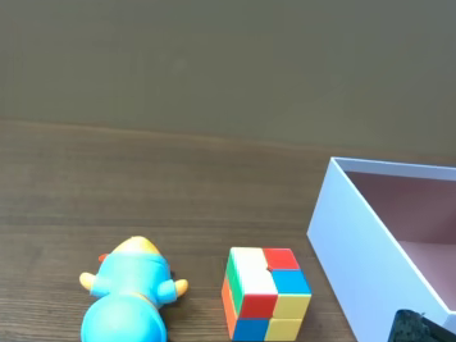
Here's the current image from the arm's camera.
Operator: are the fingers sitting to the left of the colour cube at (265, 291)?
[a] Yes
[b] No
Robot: [a]
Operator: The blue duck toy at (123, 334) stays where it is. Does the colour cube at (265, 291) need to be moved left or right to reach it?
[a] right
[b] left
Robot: [b]
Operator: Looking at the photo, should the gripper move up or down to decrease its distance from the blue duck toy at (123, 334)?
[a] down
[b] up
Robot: [a]
